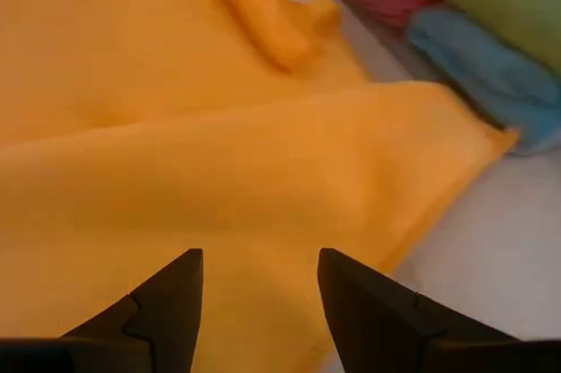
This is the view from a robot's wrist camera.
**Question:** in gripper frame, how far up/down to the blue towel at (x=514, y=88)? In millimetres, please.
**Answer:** The gripper should go 45 millimetres up.

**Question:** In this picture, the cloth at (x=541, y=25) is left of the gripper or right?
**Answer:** My answer: right.

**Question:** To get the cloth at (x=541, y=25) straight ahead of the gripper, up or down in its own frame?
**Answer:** Move up.

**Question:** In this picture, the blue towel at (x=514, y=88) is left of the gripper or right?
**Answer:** My answer: right.

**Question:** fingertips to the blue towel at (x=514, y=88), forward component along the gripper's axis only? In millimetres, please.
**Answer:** About 96 millimetres.

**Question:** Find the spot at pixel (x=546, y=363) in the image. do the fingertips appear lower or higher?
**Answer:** In the image, the fingertips appear higher than the spot at pixel (x=546, y=363).

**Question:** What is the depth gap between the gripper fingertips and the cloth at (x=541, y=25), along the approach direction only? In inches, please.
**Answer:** The cloth at (x=541, y=25): 3.4 inches.

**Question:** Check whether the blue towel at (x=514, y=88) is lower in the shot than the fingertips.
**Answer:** No.

